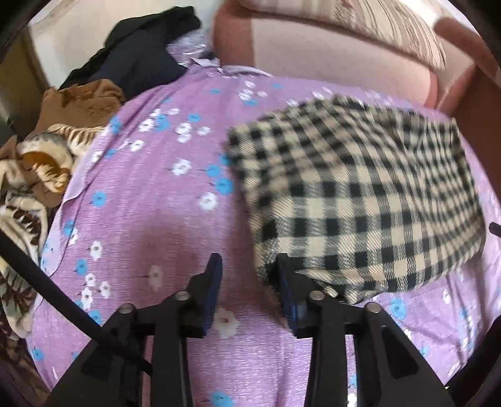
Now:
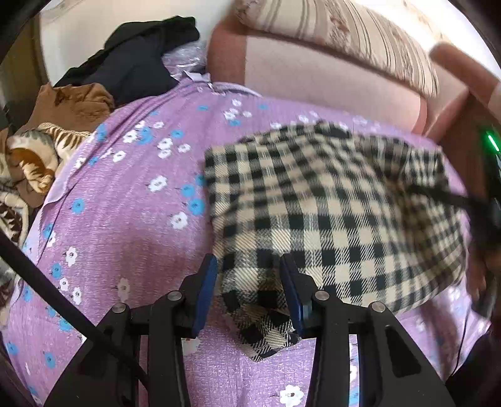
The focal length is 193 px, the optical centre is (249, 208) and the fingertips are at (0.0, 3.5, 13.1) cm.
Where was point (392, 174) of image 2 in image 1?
[411, 145]
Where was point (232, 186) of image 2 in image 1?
[260, 161]
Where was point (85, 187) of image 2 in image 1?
[104, 179]
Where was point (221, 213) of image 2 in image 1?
[253, 187]
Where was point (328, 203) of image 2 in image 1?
[357, 170]
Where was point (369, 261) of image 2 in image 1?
[399, 229]
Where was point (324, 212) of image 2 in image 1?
[354, 179]
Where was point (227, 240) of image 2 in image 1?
[264, 209]
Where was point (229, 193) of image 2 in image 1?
[258, 169]
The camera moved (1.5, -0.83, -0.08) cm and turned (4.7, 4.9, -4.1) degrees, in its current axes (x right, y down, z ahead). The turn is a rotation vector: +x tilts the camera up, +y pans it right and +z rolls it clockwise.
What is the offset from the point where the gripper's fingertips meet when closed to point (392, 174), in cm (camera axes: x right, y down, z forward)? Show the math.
Match in image 1: (411, 145)
Lens distortion: too large to triangulate
Depth ≈ 20.9 cm
Right of the camera ≈ 19.8 cm
Down from the camera ≈ -4.7 cm
Offset = (right, down, depth) - fingertips = (19.8, -4.7, 20.9) - (0.0, 3.5, 13.1) = (19.8, -8.2, 7.8) cm
Would the fingertips close on that exact spot? no
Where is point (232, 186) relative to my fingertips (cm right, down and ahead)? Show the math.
Match in image 1: (260, 161)
Lens distortion: small
Without the rotation = (260, 161) rotated by (-4.7, -4.9, 4.1) degrees = (246, 178)
Disparity in x = 246 - 232 = 14 px
Pixels from centre = 246 - 249 = -3 px
Depth = (focal length × move right - pixels from centre × move ahead) / disparity = (193 × 1.5 - (-3) × (-0.08)) / 14 = (289.5 - 0.24) / 14 = 289.26 / 14 = 20.7 cm
Right of the camera = (x - centre x) × depth / focal length = (232 - 249) × 20.7 / 193 = -1.8 cm
Down from the camera = (y - centre y) × depth / focal length = (186 - 208) × 20.7 / 193 = -2.4 cm
Offset = (right, down, depth) - fingertips = (-1.8, -2.4, 20.7) - (0.0, 3.5, 13.1) = (-1.8, -5.9, 7.6) cm
Would the fingertips close on that exact spot? no
